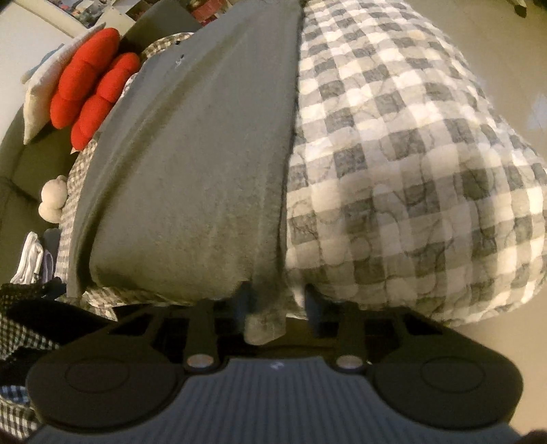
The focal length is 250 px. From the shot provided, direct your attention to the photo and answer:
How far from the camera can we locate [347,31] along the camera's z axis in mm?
149

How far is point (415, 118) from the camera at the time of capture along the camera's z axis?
0.339 feet

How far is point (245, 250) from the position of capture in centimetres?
13.2

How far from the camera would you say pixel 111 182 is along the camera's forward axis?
21.5cm

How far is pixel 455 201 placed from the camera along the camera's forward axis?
93 millimetres

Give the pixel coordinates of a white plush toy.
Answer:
[51,202]

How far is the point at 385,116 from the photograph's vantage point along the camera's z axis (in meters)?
0.11

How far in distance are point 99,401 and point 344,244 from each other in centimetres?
11.2

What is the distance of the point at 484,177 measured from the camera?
0.286 feet

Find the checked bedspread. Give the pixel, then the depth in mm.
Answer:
(393,154), 107 mm

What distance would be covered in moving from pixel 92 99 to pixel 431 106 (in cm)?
74.8

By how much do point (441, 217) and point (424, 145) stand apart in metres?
0.03

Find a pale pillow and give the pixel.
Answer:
[38, 96]

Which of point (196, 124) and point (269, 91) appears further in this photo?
point (196, 124)

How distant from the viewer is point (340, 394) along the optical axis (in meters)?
0.04

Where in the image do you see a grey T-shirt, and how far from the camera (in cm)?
[205,154], 16.8 cm

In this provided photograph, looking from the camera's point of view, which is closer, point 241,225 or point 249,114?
point 241,225

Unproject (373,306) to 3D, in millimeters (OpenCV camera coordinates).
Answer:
(49, 40, 117)

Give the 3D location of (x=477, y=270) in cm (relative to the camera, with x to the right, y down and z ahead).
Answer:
(9.8, 2.1, 9.3)

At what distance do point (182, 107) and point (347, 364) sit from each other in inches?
9.12

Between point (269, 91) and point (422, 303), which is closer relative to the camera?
point (422, 303)
